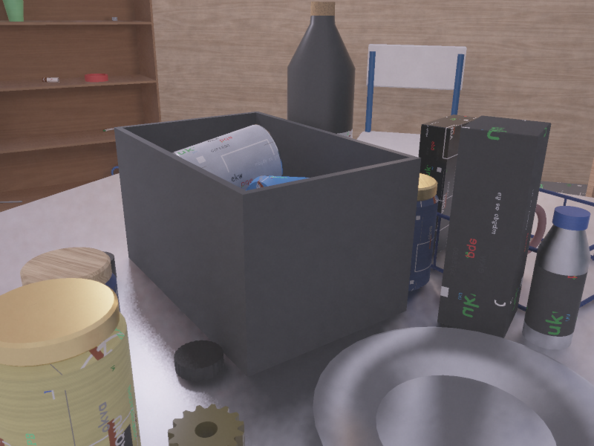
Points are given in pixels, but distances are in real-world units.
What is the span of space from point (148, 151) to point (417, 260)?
317mm

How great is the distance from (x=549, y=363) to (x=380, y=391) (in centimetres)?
15.0

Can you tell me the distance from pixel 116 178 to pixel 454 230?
0.71 meters

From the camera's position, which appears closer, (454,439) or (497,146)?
(454,439)

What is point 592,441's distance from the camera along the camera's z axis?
0.40 metres

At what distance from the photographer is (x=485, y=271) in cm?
52.6

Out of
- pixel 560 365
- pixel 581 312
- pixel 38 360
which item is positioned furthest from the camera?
pixel 581 312

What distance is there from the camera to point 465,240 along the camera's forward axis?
0.53 meters

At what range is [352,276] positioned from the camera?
1.721 feet

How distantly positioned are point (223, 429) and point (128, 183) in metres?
0.35

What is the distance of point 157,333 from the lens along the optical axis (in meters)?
0.55

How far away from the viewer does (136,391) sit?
1.524 feet

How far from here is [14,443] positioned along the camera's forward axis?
30.9 cm

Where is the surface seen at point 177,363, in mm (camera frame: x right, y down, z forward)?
(-105, 123, 480)

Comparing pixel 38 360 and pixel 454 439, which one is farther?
pixel 454 439

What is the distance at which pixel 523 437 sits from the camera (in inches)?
16.30

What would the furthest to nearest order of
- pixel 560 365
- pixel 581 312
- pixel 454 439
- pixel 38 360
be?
1. pixel 581 312
2. pixel 560 365
3. pixel 454 439
4. pixel 38 360

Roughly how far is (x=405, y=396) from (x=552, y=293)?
0.18 metres

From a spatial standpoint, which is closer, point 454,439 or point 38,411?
point 38,411

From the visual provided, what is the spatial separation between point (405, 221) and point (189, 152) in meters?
0.23

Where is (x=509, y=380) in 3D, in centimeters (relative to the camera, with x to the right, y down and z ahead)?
(18.3, 13.5, 47.1)

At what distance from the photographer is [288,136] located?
69.5 centimetres

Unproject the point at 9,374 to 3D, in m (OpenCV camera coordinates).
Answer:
(-0.154, 0.081, 0.292)
